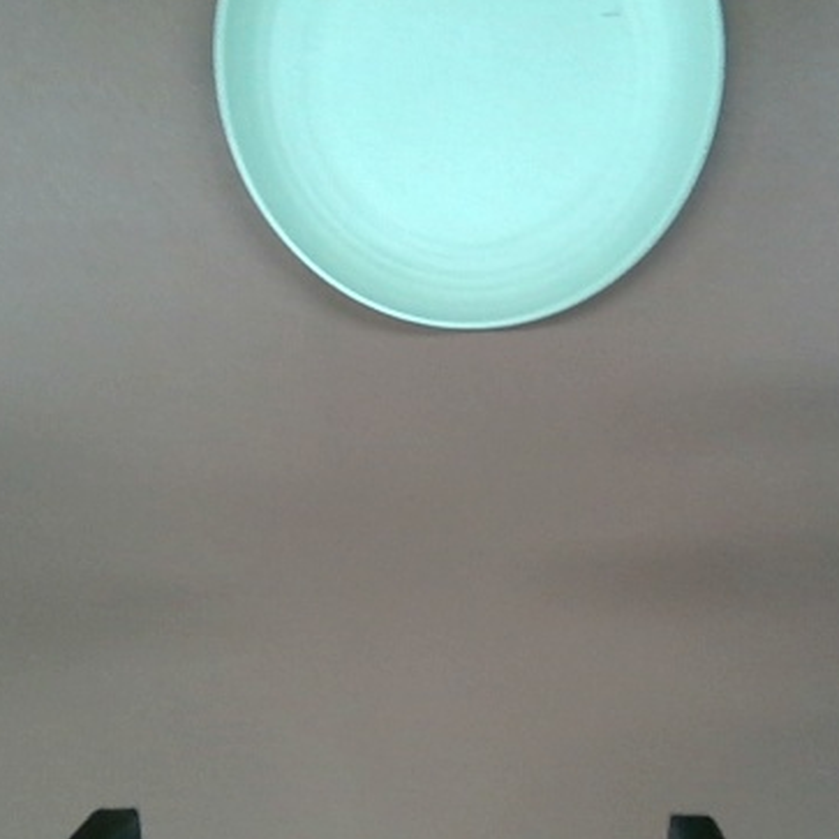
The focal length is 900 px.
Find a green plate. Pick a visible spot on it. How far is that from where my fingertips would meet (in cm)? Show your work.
Where the fingertips would meet: at (413, 835), depth ≈ 16.4 cm
Green plate: at (470, 135), depth ≈ 42.3 cm
Ahead = object depth − fingertip depth = 42.3 − 16.4 = 25.9 cm
Right of the fingertips ≈ 1.0 cm
Down from the fingertips ≈ -23.8 cm
Total distance = √(ahead² + right² + down²) = √(25.9² + 1.0² + (-23.8)²) = 35.2 cm
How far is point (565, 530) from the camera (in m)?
0.48
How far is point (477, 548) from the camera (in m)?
0.48
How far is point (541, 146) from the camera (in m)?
0.42
